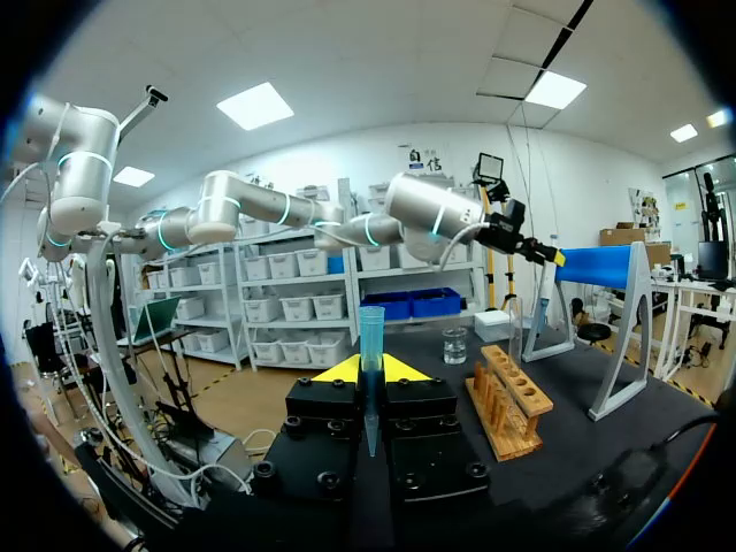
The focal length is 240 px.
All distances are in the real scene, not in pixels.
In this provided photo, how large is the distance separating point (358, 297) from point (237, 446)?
152.0 centimetres

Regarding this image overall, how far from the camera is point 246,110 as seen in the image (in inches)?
68.42

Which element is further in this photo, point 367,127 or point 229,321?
point 367,127

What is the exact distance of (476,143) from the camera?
7.866 feet

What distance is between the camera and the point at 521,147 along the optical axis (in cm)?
232.3

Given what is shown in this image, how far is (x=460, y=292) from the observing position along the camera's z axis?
2.49m

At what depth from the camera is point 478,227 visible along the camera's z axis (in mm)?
413

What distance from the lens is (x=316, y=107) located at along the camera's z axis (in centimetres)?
201.7

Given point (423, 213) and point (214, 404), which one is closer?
point (423, 213)

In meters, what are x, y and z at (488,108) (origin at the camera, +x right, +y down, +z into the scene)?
(1.284, -1.796, 2.048)

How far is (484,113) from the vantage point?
215.3 centimetres

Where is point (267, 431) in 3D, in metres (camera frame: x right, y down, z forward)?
(-0.703, 1.079, 1.236)

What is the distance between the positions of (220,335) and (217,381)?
30.66 inches

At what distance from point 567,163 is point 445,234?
3332 mm

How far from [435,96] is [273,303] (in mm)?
2676

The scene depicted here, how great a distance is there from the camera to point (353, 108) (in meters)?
2.12

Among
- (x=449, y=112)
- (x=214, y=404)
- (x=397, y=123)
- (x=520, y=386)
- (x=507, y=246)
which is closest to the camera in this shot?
(x=520, y=386)

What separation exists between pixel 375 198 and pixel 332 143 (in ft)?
3.68

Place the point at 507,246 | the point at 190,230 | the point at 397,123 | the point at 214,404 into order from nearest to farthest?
1. the point at 507,246
2. the point at 190,230
3. the point at 214,404
4. the point at 397,123

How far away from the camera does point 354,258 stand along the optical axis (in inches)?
82.03

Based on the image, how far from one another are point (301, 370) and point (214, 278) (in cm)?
136.0

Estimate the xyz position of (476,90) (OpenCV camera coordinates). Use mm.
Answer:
(1025, -1775, 1754)

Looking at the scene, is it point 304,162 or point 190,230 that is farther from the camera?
point 304,162
